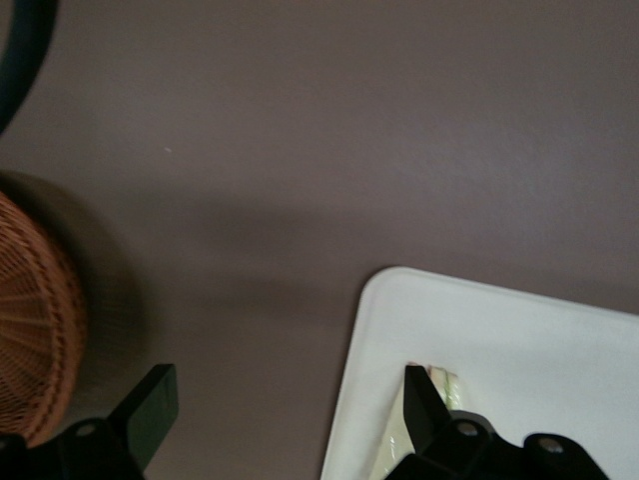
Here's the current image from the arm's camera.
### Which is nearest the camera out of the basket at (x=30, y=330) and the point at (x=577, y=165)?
The point at (x=577, y=165).

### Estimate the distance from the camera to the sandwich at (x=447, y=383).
34.3 cm.

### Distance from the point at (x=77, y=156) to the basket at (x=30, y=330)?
16.9 cm.

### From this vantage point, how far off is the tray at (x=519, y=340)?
33.5 cm.

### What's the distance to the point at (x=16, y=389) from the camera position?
37.5 cm.

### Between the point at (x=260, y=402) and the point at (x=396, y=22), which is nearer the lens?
The point at (x=396, y=22).

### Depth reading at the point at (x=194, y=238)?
35.1 cm.

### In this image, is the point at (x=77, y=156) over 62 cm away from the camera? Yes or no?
No.

